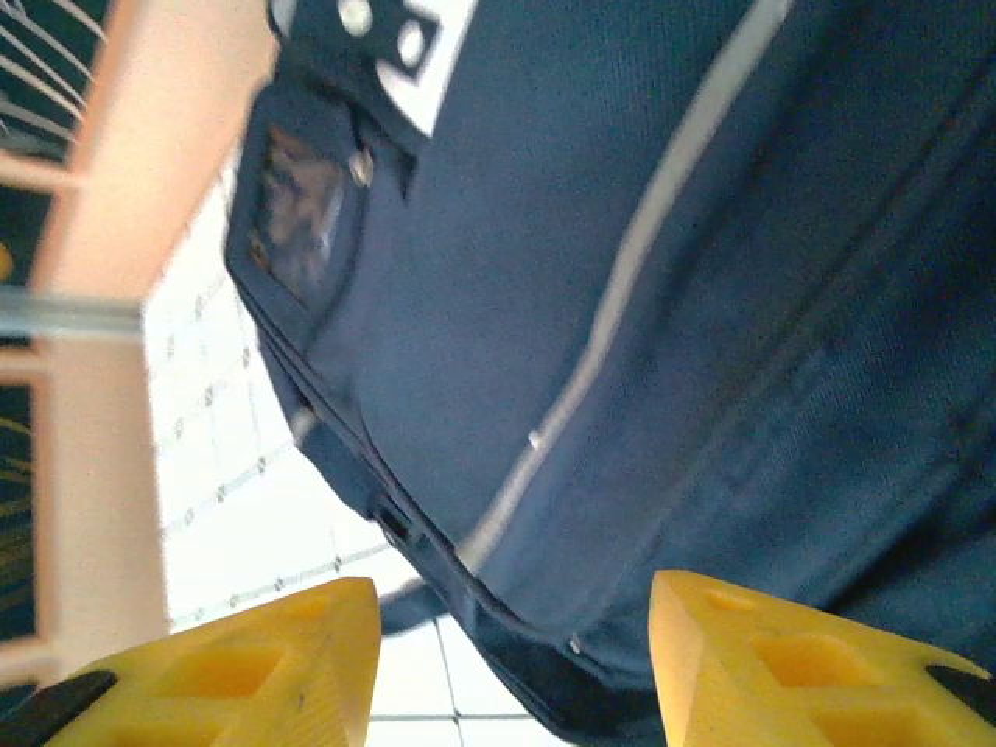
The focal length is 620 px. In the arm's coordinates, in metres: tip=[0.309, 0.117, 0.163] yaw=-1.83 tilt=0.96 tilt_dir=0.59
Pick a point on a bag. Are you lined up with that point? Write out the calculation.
Bag: pixel (596, 335)
Going straight down, the gripper lands at: (763, 541)
Offset right in the image ≈ -0.036 m
Offset up in the image ≈ 0.055 m
Image right, in the arm's axes = (cos(yaw), sin(yaw)) = (cos(-1.83), sin(-1.83)) = (-0.256, -0.967)
Image up, in the arm's axes = (-sin(yaw), cos(yaw)) = (0.967, -0.256)
Move = offset right × image right + offset up × image up = -0.036 × (-0.256, -0.967) + 0.055 × (0.967, -0.256) = (0.062, 0.021) m
Target = tip + move = (0.309, 0.117) + (0.062, 0.021) = (0.371, 0.138) m
Distance to move = √(0.062² + 0.021²) = 0.065 m
Lined up (within 0.02 m)? 0.065 ≥ 0.02, so no
